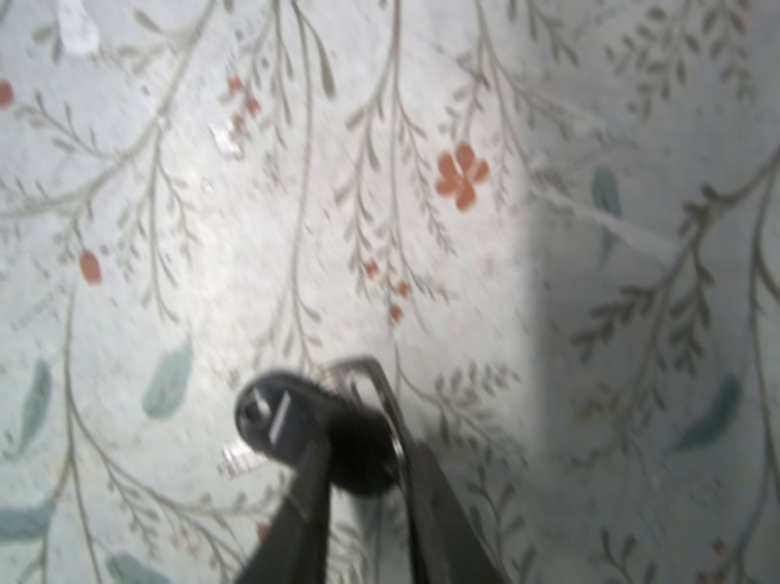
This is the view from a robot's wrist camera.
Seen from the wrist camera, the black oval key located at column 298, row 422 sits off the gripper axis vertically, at 7 mm up.
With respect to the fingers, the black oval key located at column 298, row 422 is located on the left.
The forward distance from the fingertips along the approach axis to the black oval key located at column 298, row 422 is 6 mm.
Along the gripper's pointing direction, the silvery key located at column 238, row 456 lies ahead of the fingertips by 8 mm.
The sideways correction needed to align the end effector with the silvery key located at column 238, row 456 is 37 mm left.
